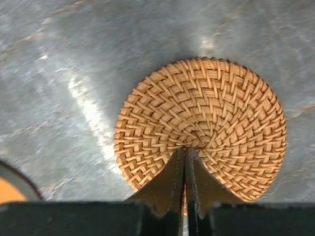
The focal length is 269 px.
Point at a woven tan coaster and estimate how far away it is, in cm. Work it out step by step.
Position in the image: (217, 103)
Opposite edges: (117, 119), (286, 134)
Size in the image = sqrt((286 - 117)^2 + (134 - 119)^2) = 170 px
Real size: about 9.4 cm
Depth = focal length * real size / size in the image = 269 * 9.4 / 170 = 14.9 cm
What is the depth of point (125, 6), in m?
0.13
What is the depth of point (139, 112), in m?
0.15
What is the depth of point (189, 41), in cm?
14.1
